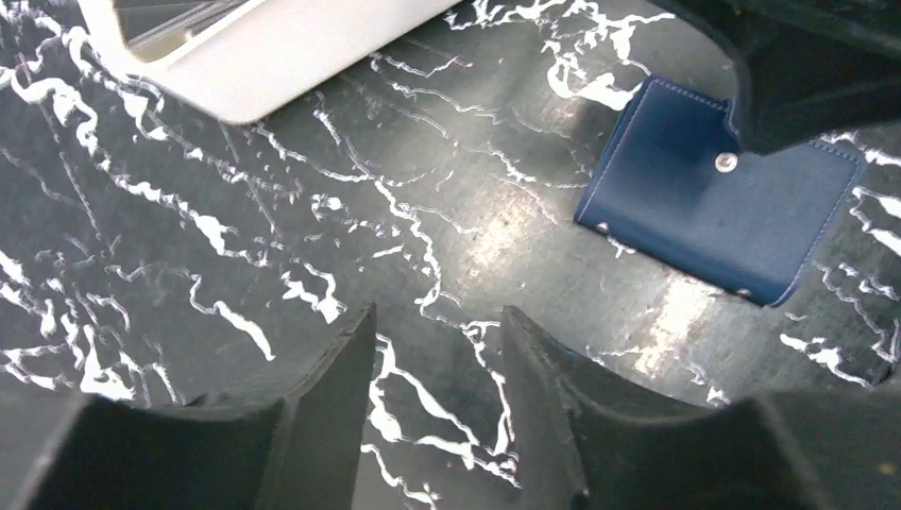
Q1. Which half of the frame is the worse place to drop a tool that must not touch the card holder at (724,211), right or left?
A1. right

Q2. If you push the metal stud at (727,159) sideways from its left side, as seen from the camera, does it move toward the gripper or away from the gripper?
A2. away from the gripper

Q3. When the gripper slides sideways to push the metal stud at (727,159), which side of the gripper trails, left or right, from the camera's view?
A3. left

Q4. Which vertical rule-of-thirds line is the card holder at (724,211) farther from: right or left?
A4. left

